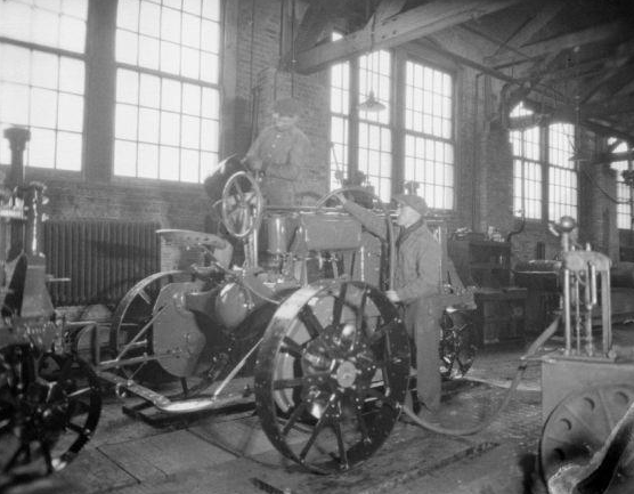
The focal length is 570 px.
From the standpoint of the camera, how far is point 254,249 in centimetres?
440

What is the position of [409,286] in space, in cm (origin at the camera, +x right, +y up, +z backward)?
(73, -31, -449)

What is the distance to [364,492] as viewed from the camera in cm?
315

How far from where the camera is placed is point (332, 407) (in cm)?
342

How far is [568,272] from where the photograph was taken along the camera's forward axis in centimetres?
332

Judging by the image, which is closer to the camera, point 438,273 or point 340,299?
point 340,299

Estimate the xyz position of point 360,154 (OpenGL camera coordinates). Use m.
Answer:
(0.82, 1.72, -10.66)

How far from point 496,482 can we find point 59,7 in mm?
7435

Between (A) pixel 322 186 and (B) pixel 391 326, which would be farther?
(A) pixel 322 186

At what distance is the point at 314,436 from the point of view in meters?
3.34

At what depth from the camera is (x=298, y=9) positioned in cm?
933

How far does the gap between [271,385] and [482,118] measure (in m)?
11.0

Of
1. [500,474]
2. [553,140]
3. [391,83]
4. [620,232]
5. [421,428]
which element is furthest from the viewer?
[620,232]

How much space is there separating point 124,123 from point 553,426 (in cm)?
669

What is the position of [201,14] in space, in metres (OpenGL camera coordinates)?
(-1.70, 3.42, -8.47)

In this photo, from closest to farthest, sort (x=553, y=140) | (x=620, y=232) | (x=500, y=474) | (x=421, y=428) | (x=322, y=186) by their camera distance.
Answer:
1. (x=500, y=474)
2. (x=421, y=428)
3. (x=322, y=186)
4. (x=553, y=140)
5. (x=620, y=232)

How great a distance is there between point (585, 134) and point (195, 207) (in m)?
11.8

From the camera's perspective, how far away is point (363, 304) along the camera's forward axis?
3.58 meters

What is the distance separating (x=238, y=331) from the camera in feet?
14.7

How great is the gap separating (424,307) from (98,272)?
4572mm

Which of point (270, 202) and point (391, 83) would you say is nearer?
point (270, 202)

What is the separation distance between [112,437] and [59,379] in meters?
1.02

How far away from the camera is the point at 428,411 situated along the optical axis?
16.3ft
